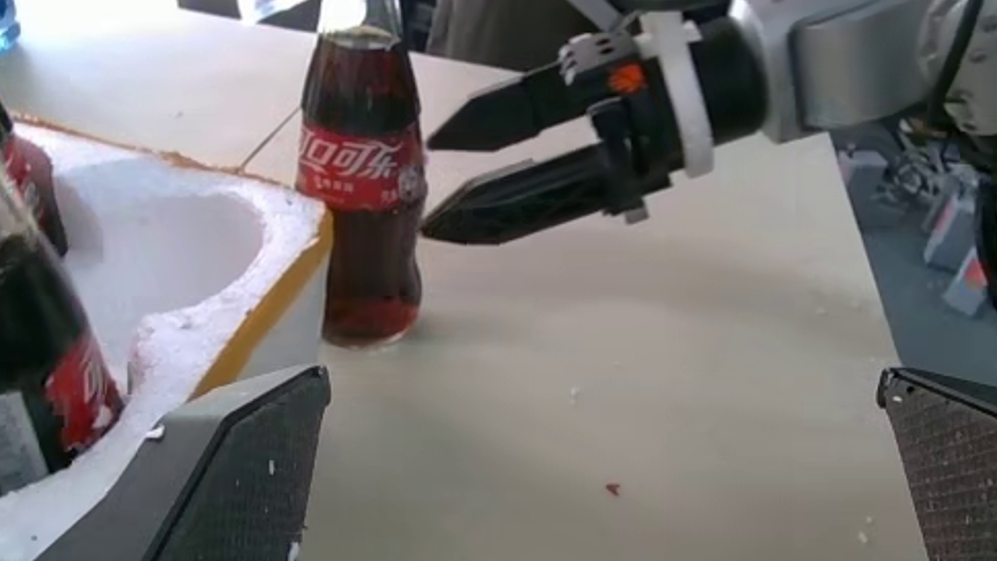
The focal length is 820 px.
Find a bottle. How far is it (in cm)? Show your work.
Position in the image: (360, 144)
Edge pixels: (303, 135), (420, 135)
Size in pixels = 420 - 303 = 117 px
True size ≈ 4.6 cm
Depth = focal length · true size / size in pixels = 820 · 4.6 / 117 = 32.2 cm
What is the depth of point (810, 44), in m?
0.30
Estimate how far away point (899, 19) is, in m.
0.29
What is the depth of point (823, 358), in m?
0.42
